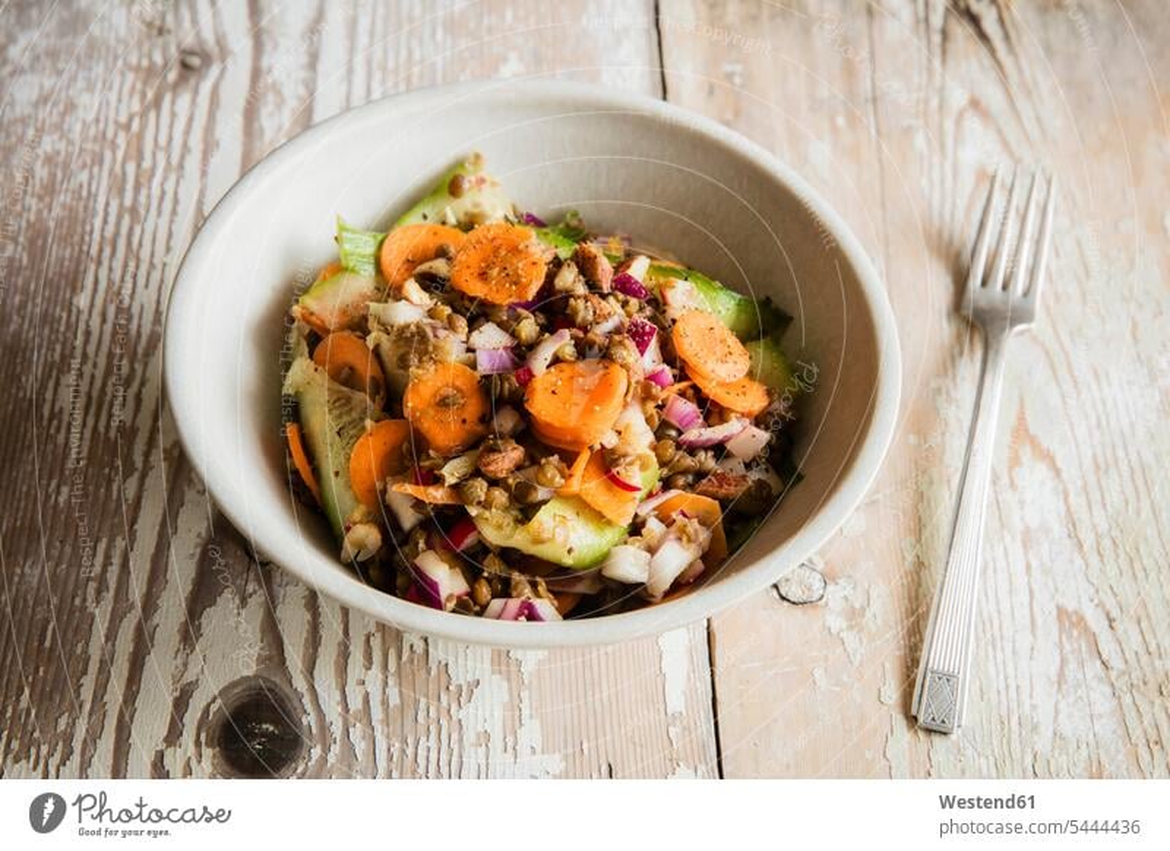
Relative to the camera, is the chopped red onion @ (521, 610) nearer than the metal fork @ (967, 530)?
yep
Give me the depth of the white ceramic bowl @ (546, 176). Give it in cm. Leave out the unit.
49.6
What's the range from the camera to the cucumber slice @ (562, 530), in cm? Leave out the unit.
41.9
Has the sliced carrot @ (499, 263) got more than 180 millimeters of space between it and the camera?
yep
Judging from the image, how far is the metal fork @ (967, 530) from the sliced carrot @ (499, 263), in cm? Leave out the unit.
16.8
